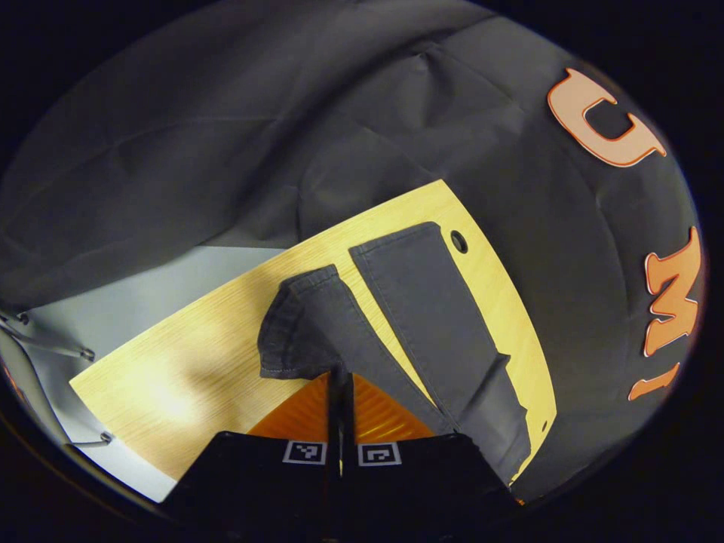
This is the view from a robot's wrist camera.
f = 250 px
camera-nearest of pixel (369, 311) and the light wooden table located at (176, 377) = light wooden table located at (176, 377)
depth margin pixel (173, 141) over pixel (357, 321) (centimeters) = 4
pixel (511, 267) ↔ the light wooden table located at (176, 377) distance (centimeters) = 74
